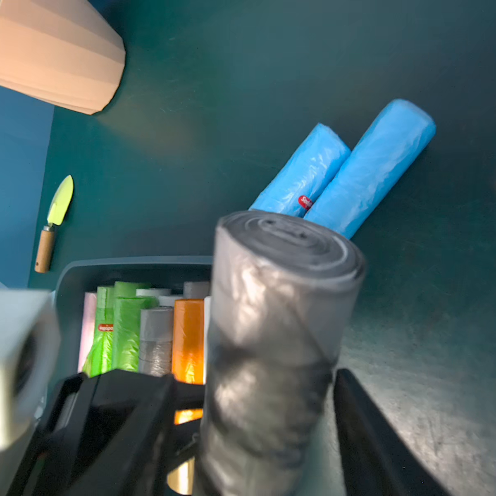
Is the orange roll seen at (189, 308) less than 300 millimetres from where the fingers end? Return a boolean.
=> True
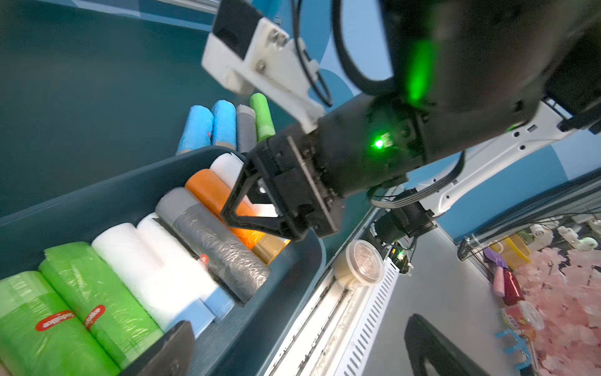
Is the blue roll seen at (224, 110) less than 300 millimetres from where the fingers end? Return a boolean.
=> False
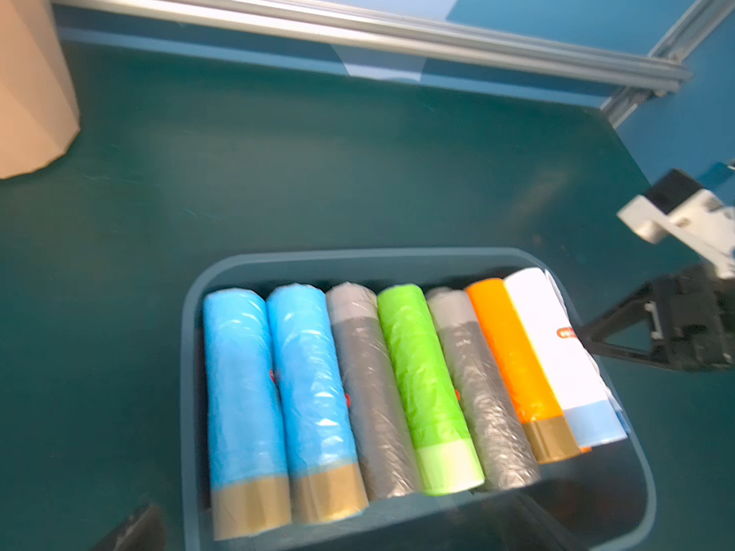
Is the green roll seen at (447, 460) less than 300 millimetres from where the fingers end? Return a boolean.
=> True
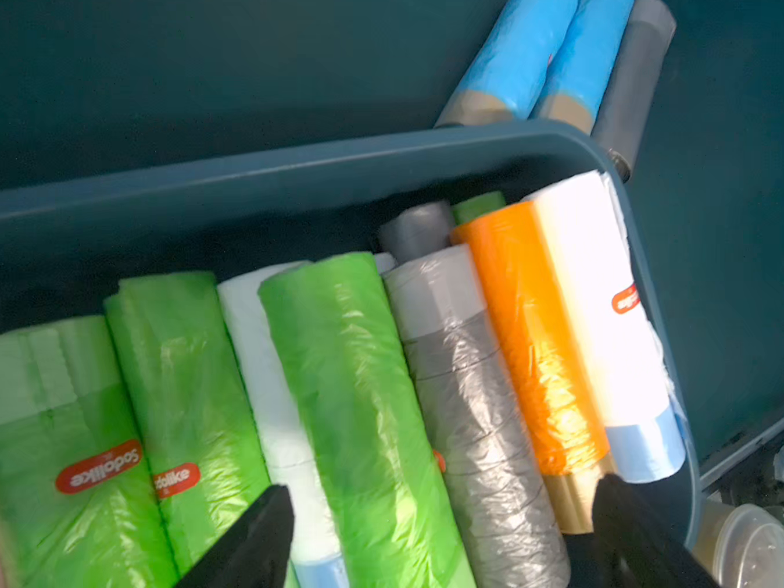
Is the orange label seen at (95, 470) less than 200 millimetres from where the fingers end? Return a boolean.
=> True
